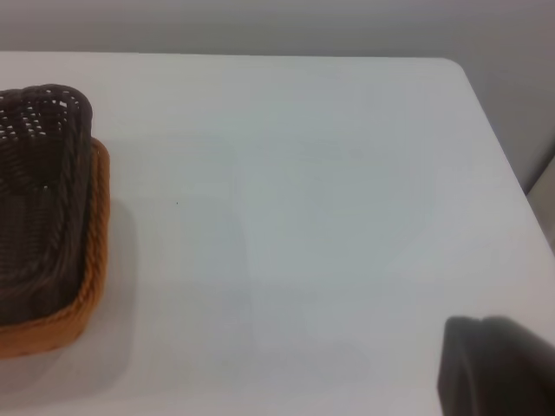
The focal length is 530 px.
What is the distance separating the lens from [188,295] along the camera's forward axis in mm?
452

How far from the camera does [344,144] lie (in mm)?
583

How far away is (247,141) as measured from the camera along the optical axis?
57.7cm

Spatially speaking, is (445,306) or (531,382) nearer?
(531,382)

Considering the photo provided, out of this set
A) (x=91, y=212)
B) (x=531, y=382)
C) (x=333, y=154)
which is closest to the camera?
(x=531, y=382)

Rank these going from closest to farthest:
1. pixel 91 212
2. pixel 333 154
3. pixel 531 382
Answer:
pixel 531 382 → pixel 91 212 → pixel 333 154

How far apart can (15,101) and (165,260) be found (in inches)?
7.02

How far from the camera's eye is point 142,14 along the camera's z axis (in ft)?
2.226

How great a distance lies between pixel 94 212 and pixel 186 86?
0.285 m

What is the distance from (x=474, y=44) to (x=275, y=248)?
466 mm

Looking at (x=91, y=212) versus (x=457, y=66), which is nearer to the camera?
(x=91, y=212)

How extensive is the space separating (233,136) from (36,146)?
204 millimetres

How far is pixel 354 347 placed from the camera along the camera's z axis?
1.415 ft

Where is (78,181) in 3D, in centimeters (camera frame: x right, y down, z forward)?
(-13.0, -2.1, 35.4)

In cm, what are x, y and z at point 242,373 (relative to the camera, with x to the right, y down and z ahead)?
(-2.4, 12.5, 41.2)

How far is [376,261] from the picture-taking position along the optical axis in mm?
486

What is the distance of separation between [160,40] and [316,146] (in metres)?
0.286

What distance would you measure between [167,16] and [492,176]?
443mm

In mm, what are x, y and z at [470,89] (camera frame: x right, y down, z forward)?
(244, -152, 657)

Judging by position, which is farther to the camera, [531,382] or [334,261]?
[334,261]

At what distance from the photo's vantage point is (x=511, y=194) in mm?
550

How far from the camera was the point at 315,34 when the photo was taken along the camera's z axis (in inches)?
28.23

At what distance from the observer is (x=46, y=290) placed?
31.1 cm
